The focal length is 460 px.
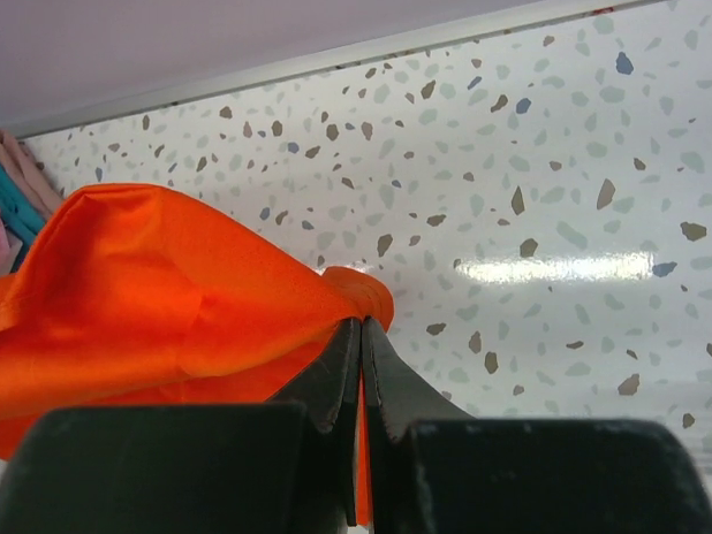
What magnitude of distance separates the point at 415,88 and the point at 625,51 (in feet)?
0.628

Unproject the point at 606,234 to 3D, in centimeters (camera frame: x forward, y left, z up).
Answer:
(39.3, -22.1, 2.9)

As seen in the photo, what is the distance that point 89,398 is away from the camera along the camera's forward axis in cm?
19.9

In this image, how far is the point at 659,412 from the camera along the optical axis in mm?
371

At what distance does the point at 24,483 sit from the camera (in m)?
0.031

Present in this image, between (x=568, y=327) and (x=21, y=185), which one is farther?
(x=21, y=185)

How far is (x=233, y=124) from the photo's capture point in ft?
1.792

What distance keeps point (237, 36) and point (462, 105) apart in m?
0.254

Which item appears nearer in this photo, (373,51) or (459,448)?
(459,448)

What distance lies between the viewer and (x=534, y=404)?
1.337ft

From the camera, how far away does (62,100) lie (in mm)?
639

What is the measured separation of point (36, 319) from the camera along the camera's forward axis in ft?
0.728

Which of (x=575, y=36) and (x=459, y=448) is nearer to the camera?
(x=459, y=448)

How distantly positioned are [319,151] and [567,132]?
0.824 feet

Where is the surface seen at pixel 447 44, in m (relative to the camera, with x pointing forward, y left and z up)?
(0.455, -0.093, 0.225)

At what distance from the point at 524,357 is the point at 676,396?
0.405ft

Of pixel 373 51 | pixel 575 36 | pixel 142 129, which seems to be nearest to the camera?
pixel 575 36

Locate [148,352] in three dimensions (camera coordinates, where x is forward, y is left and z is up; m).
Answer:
(0.200, 0.091, -0.038)

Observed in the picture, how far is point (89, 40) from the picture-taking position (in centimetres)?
49.7

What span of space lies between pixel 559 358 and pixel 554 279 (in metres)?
0.072

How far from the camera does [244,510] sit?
2.9 cm

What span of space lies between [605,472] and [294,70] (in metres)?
0.553

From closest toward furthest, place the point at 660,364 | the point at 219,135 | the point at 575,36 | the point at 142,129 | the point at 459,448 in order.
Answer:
the point at 459,448
the point at 660,364
the point at 575,36
the point at 219,135
the point at 142,129
